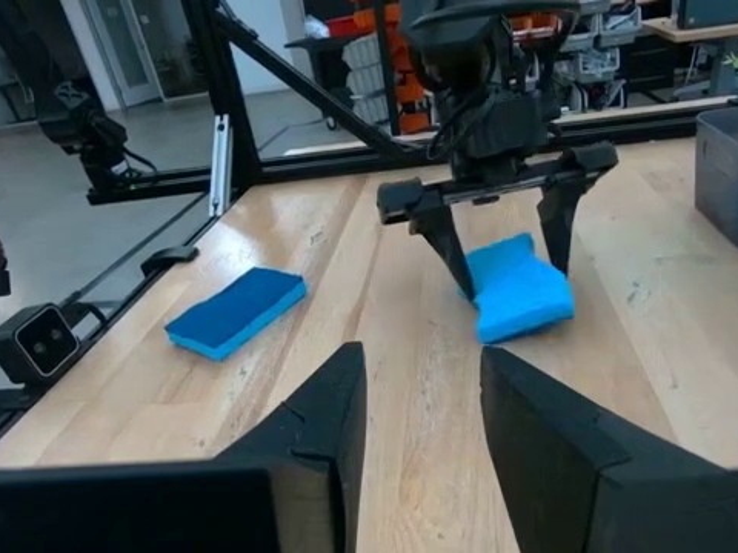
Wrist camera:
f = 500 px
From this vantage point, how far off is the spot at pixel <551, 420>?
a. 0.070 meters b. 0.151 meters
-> a. 0.070 meters
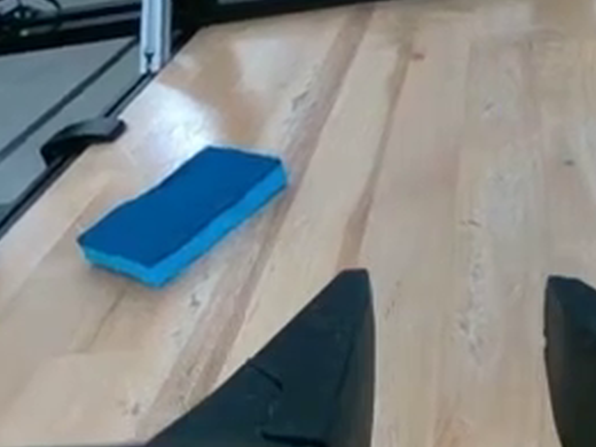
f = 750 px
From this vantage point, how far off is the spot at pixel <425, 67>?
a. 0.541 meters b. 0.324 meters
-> a. 0.541 meters
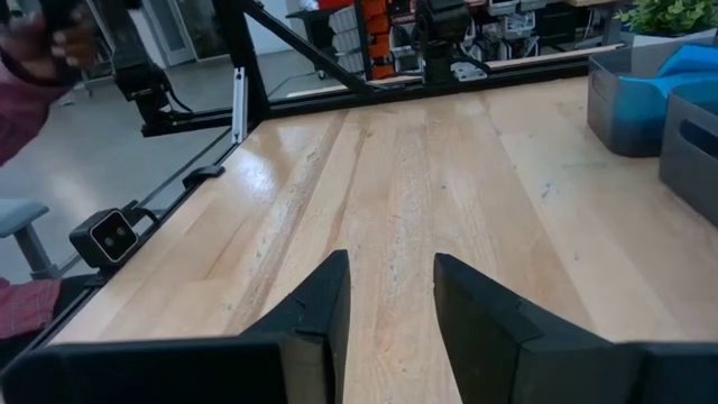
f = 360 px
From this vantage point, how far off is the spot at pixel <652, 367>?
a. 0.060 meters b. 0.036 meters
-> b. 0.036 meters
